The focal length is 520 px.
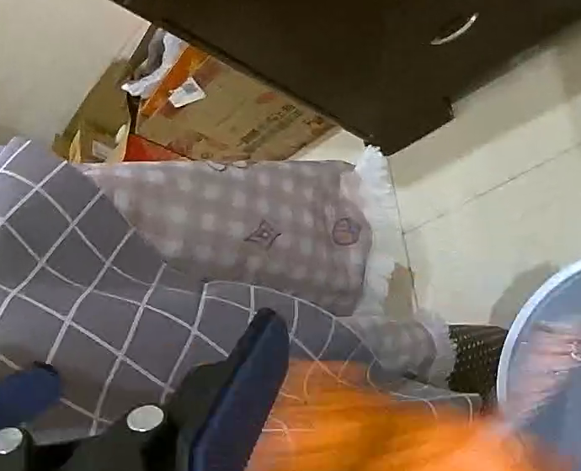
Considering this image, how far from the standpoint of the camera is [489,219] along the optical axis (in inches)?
31.19

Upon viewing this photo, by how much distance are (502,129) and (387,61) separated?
22.7 cm

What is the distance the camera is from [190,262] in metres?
0.384

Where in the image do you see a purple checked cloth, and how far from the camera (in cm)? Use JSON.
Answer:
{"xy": [50, 267], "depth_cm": 28.3}

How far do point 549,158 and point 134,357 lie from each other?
0.691 m

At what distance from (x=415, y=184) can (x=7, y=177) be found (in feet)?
2.490

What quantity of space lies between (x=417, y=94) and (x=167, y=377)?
71.9 cm

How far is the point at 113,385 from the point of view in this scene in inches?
9.99

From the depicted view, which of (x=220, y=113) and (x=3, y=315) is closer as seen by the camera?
(x=3, y=315)

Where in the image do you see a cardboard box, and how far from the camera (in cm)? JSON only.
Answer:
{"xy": [218, 116], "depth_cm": 107.9}

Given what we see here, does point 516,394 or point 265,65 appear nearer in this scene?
point 516,394

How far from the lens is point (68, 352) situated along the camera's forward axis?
0.797 feet

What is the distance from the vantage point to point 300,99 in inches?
33.59

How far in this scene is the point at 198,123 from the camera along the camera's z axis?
3.598 ft

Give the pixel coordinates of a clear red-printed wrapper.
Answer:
(542, 364)

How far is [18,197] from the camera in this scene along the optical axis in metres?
0.289

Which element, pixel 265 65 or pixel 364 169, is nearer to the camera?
pixel 364 169

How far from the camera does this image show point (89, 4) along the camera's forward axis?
44.09 inches

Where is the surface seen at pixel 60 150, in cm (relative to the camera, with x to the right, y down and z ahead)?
(-71.3, -22.8, 145.8)

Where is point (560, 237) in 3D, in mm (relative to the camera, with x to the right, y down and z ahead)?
(391, 8, 689)
